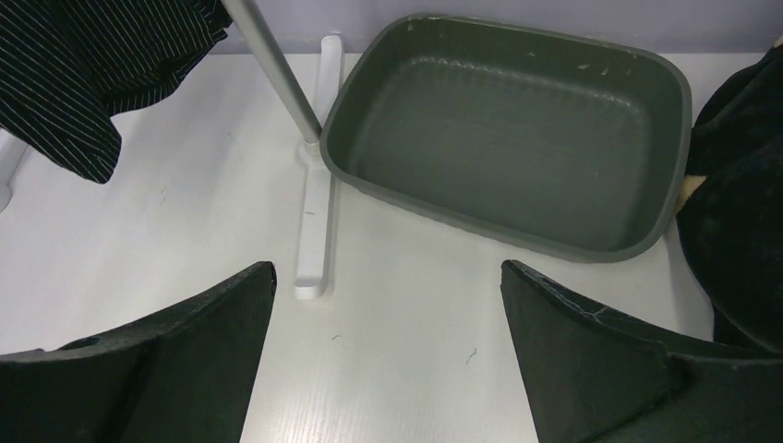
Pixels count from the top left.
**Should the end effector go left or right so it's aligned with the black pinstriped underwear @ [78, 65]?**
left

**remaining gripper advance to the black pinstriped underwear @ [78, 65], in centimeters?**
17.0

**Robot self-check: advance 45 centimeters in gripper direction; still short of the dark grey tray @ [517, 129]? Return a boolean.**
False

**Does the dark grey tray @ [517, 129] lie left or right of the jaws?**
right

